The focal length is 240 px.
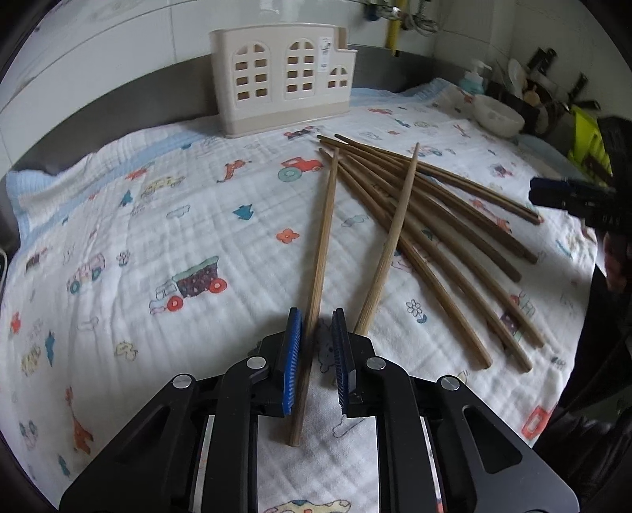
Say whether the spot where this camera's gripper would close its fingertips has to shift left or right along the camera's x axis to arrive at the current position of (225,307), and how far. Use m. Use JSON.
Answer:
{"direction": "left", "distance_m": 0.052}

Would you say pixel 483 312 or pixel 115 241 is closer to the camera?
pixel 483 312

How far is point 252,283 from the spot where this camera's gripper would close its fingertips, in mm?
43

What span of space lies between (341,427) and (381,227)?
0.13 m

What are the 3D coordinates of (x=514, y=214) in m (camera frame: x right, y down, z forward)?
(0.211, -0.044, 0.197)

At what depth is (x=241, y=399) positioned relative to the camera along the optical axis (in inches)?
2.38

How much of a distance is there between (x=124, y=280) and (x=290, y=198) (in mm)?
144

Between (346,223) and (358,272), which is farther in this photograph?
(346,223)

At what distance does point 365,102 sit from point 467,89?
283 millimetres

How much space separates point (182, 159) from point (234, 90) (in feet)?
0.33

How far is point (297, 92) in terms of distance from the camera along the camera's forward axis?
0.838ft

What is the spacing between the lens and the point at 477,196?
208mm

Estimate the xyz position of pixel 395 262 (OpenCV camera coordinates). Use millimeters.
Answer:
(49, 4, 151)

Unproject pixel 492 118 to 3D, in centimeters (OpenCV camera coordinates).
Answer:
(34.7, -27.3, 33.5)

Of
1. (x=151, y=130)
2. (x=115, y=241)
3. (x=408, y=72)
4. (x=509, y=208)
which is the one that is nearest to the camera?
(x=115, y=241)

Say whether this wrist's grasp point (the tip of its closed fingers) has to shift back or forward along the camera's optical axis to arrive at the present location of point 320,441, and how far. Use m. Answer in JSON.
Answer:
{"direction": "back", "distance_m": 0.043}

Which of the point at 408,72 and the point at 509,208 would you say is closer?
the point at 509,208

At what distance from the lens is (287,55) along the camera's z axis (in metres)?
0.21

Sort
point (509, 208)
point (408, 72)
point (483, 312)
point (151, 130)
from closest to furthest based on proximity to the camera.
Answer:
point (483, 312) < point (509, 208) < point (151, 130) < point (408, 72)

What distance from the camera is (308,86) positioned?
257 mm

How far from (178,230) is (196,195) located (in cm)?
4.2

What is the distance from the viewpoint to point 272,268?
0.15m

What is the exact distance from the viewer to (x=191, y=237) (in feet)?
0.53

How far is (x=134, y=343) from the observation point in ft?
0.35

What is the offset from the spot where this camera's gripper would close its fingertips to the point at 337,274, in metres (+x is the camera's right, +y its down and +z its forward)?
(0.012, -0.023, 0.015)

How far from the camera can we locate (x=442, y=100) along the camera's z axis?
1.381 feet

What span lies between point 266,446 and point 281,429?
0.038 ft
